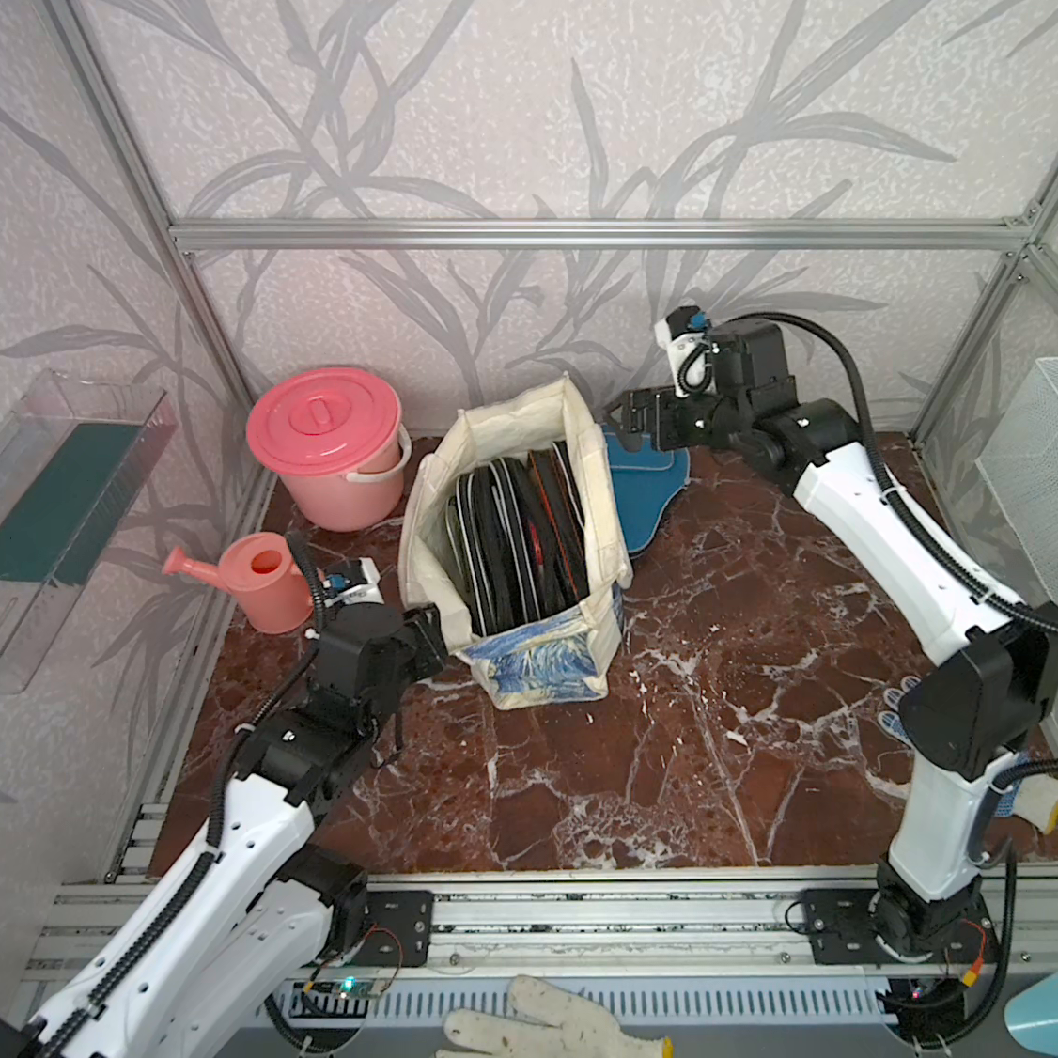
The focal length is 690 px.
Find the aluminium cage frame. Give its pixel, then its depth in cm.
(252, 451), 96.4 cm
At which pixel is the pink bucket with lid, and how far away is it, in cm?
(338, 441), 97.4 cm
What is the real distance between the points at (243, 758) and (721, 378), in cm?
51.8
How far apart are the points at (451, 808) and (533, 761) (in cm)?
11.2
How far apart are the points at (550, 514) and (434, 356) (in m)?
0.400
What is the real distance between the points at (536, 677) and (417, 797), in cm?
20.5
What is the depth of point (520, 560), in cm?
87.9
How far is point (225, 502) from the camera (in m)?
1.160
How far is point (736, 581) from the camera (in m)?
1.045
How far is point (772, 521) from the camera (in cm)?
111.4
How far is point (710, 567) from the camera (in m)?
1.057
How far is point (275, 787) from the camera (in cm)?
52.1
